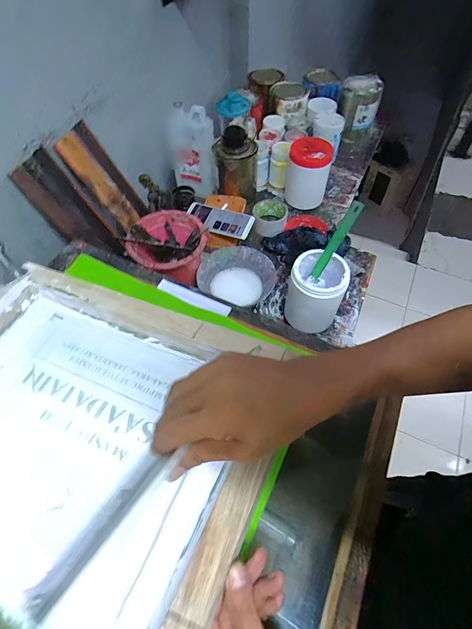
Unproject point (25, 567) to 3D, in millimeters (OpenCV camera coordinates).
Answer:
(-195, 234, 320)

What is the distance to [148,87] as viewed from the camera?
74.7 centimetres

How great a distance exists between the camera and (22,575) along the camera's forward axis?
31.7 centimetres

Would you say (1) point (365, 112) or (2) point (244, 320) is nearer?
(2) point (244, 320)

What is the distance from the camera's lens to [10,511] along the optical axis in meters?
0.352

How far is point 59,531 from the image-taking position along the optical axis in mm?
338

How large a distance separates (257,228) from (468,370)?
23.25 inches

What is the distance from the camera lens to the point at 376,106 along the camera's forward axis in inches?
38.13

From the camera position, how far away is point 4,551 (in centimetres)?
33.1

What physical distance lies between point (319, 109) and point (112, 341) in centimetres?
89.7

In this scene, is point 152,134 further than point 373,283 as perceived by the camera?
No

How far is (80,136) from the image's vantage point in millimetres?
662

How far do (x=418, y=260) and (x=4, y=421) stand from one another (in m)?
1.943

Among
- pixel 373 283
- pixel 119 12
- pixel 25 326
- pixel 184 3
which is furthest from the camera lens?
pixel 373 283

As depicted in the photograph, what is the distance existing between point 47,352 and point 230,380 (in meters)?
0.330

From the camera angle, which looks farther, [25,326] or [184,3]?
[184,3]

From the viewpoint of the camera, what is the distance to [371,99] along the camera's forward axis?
94.8cm

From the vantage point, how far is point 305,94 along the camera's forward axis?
37.71 inches

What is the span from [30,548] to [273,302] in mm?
552

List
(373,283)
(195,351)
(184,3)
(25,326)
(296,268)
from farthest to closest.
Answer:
1. (373,283)
2. (184,3)
3. (296,268)
4. (25,326)
5. (195,351)

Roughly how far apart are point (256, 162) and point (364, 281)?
41.5cm

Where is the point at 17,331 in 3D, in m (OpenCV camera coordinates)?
(-0.316, 0.025, 0.501)

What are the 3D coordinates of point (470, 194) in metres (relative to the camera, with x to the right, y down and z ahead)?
(1.390, -0.709, 2.045)
